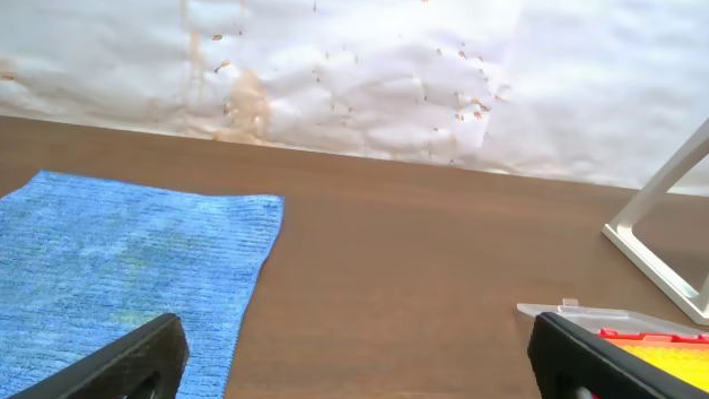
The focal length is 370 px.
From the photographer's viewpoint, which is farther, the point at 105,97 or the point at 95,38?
the point at 105,97

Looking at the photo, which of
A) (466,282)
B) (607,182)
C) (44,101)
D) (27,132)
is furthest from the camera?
(607,182)

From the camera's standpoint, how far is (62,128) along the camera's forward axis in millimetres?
550

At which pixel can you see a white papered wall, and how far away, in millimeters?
(357, 75), 560 millimeters

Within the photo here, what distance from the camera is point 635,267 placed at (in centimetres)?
44.9

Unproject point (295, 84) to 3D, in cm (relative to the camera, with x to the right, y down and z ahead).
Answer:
(-9.1, -17.7, 56.2)

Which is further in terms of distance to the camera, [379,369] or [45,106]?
[45,106]

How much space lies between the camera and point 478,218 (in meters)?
0.50

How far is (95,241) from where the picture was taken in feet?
1.14

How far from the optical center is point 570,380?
7.3 cm

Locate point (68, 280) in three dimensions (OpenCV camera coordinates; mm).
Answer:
(-241, 69, 302)

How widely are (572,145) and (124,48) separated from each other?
0.73m

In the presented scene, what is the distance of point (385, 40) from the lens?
54.0 cm

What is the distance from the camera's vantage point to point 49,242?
337mm

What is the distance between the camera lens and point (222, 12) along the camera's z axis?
1.692 feet

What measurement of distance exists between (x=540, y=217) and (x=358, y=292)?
320 mm

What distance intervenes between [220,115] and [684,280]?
0.65 meters

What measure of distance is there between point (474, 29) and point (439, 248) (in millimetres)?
334
